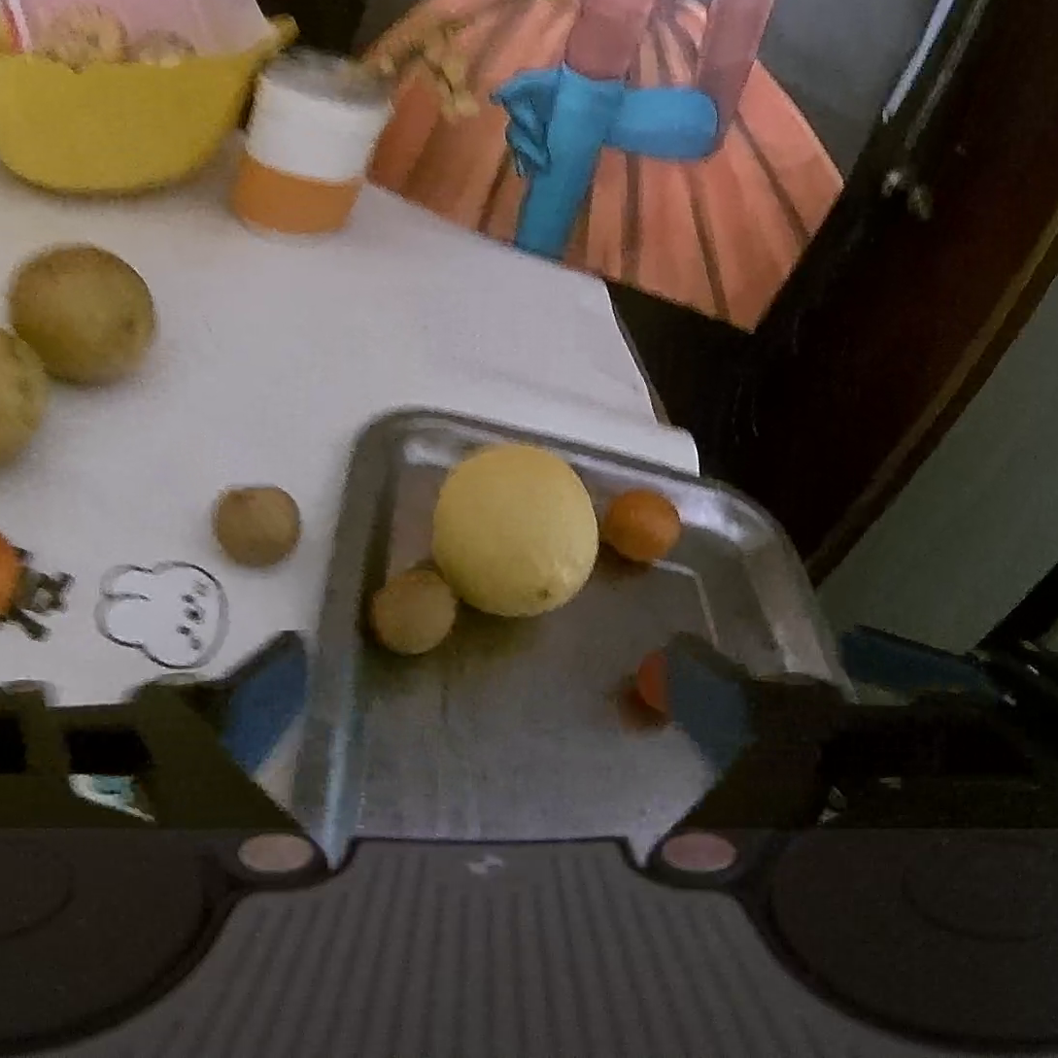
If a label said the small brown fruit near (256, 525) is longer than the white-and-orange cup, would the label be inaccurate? Yes
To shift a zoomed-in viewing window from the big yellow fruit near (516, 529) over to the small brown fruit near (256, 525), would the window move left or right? Left
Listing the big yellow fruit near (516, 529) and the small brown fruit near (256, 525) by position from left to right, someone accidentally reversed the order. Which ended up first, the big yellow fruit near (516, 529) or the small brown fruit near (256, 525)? The big yellow fruit
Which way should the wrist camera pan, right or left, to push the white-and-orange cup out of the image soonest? Right
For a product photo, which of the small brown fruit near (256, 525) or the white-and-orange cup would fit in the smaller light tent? The small brown fruit
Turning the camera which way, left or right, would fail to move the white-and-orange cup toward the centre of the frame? Right
